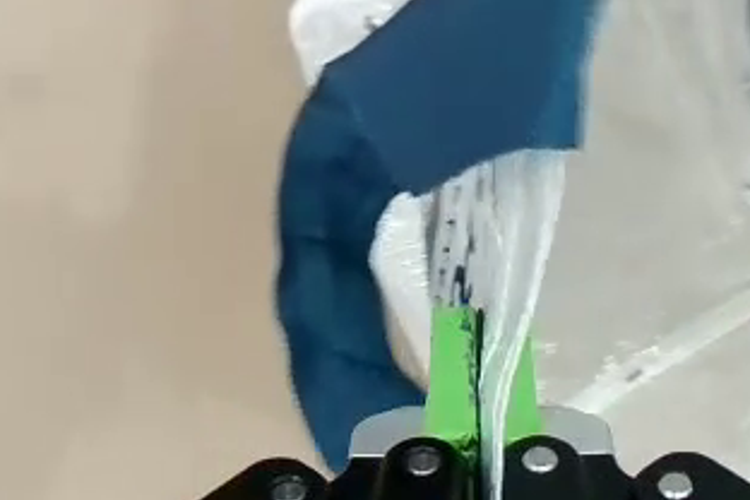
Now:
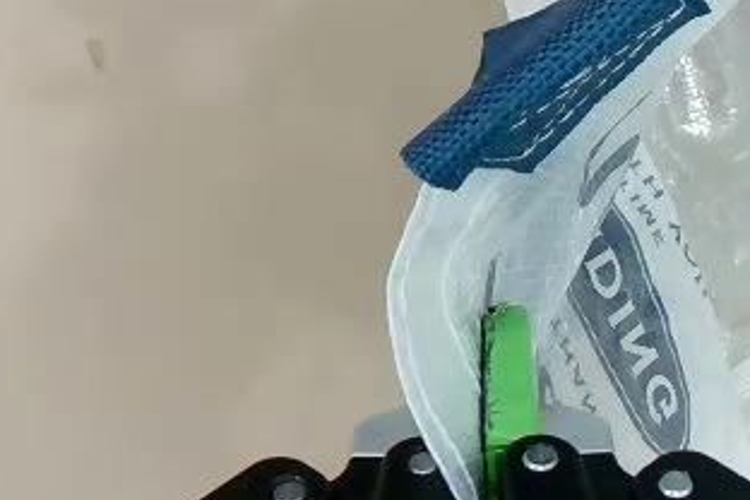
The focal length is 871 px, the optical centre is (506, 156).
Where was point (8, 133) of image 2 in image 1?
out of view
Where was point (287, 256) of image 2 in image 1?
[104, 394]
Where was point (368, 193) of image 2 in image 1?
[174, 332]
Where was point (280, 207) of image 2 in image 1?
[93, 350]
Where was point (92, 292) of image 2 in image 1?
out of view
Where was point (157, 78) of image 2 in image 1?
out of view
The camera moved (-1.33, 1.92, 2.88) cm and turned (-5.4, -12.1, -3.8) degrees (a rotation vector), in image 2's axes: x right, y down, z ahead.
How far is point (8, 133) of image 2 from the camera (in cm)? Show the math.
In image 1: out of view, so can't triangulate
Depth by eye ≈ 32.9 cm
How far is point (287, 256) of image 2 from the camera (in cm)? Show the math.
In image 1: (104, 394)
Lens distortion: too large to triangulate
Depth by eye ≈ 35.9 cm
